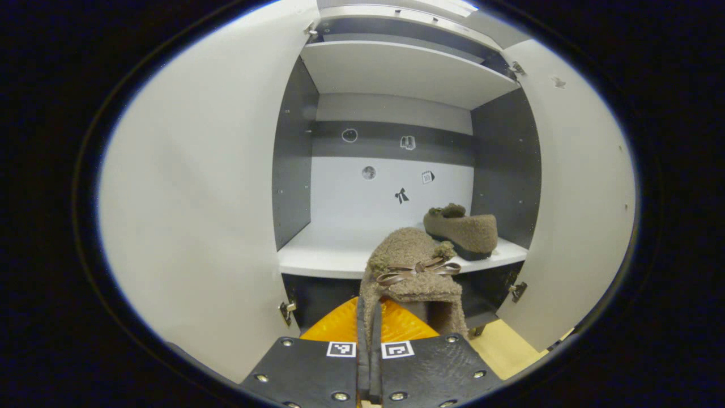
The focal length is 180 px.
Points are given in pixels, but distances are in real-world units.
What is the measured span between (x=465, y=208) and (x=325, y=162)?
488mm

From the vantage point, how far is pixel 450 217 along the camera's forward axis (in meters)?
0.368

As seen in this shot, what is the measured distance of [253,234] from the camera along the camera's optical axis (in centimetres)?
19.8

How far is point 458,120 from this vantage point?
501 mm

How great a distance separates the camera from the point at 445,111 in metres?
0.496

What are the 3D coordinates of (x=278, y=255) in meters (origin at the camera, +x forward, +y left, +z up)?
(0.300, 0.154, -0.102)

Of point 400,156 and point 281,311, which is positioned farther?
point 400,156

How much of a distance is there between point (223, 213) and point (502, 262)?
458 mm

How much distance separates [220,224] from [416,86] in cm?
58.7

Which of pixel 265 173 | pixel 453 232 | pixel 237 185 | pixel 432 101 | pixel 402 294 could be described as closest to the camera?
pixel 402 294

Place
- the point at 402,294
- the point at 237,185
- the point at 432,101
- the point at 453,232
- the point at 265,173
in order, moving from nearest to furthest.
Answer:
1. the point at 402,294
2. the point at 237,185
3. the point at 265,173
4. the point at 453,232
5. the point at 432,101

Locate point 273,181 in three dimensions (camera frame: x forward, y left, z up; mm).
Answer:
(281, 151, 49)

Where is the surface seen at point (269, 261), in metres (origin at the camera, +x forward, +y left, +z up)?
(0.234, 0.139, -0.092)

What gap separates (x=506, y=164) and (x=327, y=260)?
519 millimetres

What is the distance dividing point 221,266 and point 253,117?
0.635 feet

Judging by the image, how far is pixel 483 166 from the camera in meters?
0.471

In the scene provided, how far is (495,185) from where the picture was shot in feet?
1.385

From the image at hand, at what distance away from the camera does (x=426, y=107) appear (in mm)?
495

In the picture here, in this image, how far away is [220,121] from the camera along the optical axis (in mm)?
112

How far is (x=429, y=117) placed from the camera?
0.502 meters

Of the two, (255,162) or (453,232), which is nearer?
(255,162)

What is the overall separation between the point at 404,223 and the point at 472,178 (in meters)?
0.301

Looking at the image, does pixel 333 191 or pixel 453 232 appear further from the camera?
pixel 333 191
